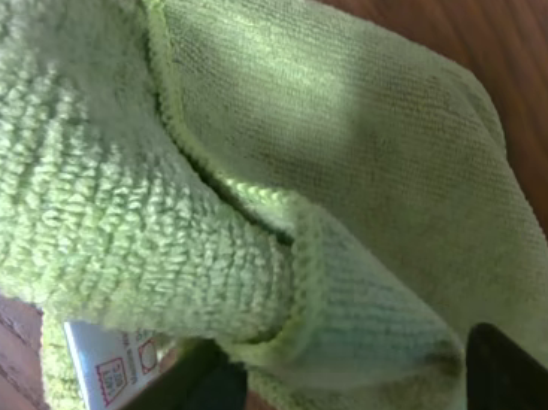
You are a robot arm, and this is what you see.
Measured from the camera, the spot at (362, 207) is 146 millimetres away.
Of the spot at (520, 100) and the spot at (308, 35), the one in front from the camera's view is the spot at (308, 35).
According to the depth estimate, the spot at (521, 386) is 65 millimetres from the camera.
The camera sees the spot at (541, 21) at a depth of 171 millimetres.
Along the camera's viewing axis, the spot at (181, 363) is 82 millimetres out.
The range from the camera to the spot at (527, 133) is 173 millimetres.
